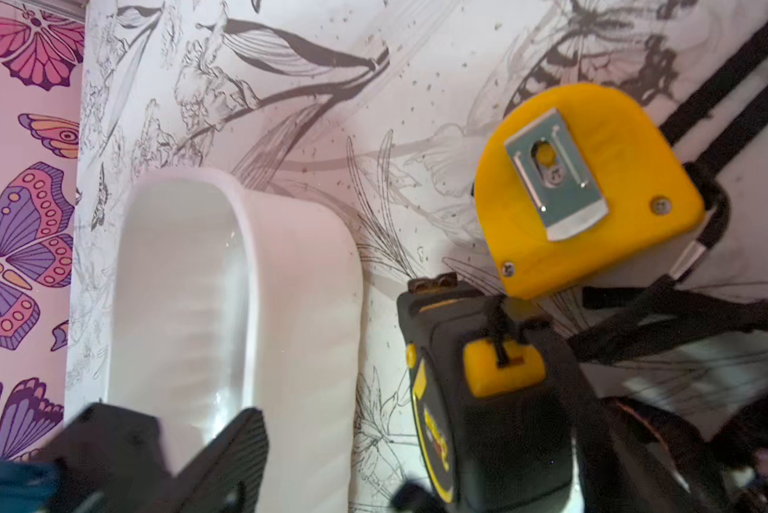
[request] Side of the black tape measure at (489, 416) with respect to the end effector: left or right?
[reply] right
